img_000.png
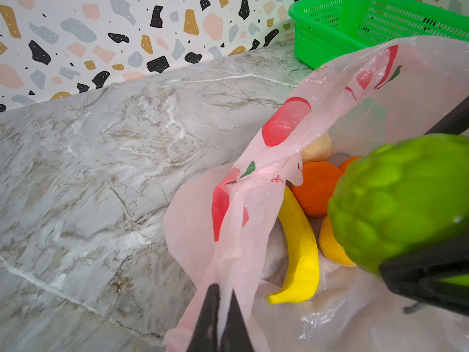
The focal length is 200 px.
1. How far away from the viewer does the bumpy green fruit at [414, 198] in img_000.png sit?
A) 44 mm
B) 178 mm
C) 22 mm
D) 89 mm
D
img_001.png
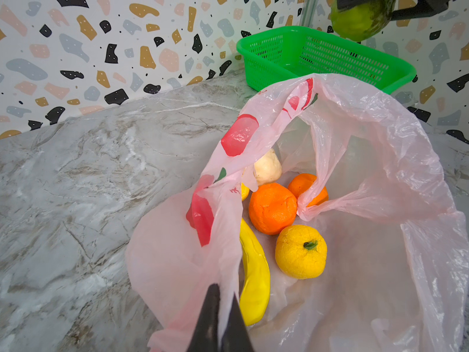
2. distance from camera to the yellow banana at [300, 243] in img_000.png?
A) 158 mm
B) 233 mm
B
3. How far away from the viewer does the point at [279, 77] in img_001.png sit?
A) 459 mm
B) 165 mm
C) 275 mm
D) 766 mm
A
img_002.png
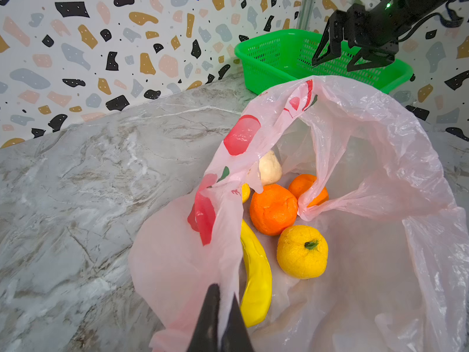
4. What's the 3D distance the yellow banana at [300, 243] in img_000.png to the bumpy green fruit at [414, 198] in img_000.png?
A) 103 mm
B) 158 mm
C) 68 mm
B
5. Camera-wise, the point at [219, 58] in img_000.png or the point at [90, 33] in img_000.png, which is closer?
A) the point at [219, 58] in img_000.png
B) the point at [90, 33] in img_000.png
B
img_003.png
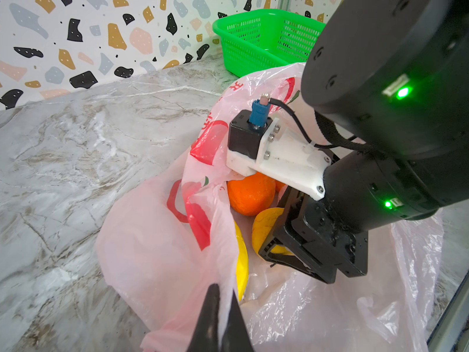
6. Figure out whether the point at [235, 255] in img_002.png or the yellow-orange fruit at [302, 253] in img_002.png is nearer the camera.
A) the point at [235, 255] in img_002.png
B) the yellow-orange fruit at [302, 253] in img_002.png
A
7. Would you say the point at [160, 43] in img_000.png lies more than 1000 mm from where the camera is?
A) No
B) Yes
A
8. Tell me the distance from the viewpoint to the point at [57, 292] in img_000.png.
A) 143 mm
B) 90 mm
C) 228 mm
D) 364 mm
C
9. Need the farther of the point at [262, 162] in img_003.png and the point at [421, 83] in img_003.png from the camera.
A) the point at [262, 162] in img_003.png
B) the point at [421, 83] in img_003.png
A
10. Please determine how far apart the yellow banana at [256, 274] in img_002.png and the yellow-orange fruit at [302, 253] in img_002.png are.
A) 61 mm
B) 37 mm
A
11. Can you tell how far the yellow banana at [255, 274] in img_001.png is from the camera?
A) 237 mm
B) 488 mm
A
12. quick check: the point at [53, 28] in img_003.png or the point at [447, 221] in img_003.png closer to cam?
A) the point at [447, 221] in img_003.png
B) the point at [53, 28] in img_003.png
A
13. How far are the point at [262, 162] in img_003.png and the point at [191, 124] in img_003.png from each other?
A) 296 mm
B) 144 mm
A
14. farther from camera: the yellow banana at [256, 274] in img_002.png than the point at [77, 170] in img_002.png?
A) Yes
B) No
B
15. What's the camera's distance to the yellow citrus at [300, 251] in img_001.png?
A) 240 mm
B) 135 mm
A
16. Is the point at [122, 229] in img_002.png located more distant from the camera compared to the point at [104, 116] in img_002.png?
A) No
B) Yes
A
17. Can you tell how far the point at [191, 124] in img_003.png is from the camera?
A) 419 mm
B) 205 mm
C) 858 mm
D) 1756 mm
A
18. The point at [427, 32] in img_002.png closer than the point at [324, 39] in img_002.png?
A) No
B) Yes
A
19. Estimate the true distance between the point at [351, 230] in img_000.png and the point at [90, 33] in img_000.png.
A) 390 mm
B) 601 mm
B
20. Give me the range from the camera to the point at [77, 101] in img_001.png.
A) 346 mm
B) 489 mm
B
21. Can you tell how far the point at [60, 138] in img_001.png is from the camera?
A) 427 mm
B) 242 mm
A
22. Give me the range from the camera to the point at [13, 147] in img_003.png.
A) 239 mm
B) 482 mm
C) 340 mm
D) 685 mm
C
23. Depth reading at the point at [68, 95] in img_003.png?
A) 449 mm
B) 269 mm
A
